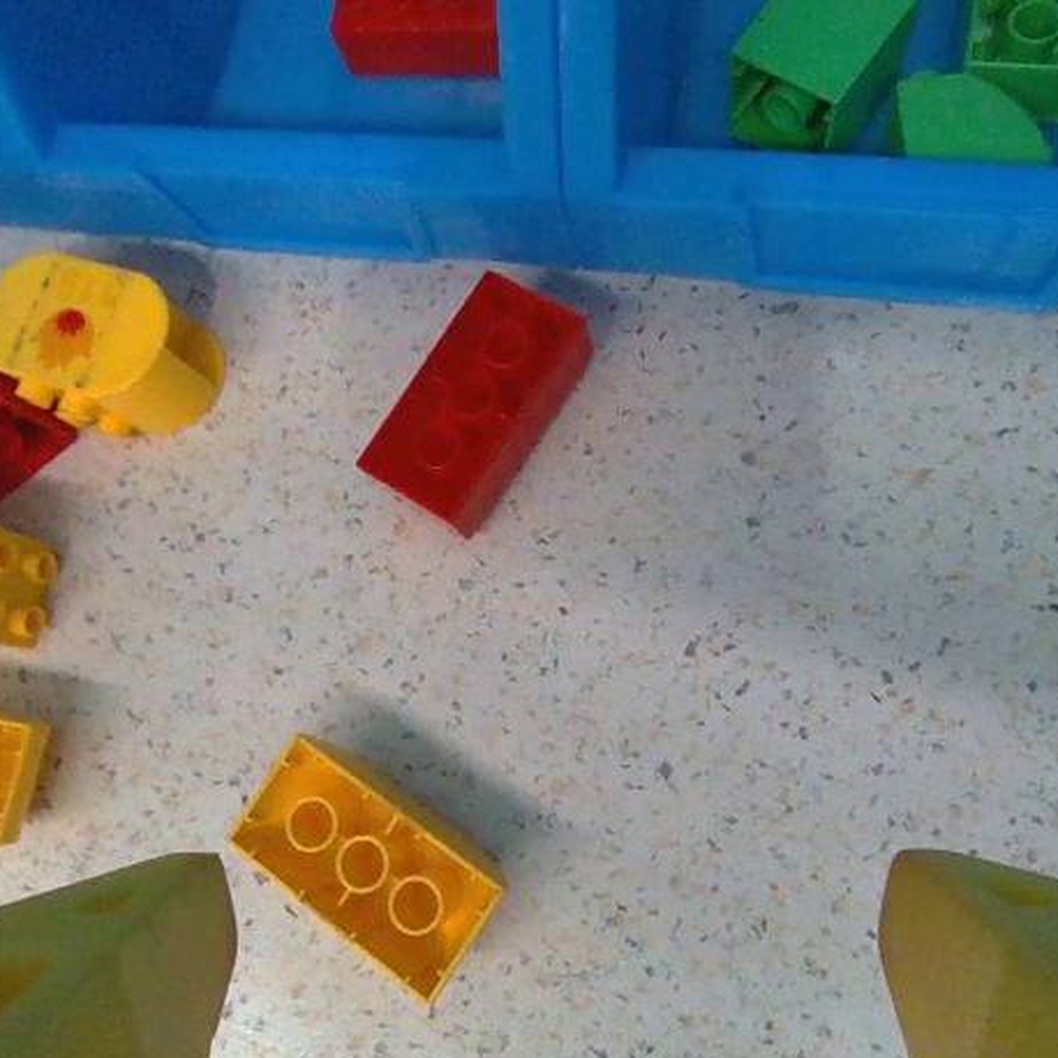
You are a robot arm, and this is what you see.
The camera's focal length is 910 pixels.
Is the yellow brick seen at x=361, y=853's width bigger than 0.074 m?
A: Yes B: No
B: No

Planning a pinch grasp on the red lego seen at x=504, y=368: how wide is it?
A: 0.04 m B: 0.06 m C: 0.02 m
A: 0.04 m

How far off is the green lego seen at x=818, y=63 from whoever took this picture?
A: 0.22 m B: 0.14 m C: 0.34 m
A: 0.22 m

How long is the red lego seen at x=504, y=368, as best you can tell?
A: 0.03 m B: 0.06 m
B: 0.06 m

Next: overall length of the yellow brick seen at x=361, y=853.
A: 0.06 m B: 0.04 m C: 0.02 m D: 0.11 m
A: 0.06 m

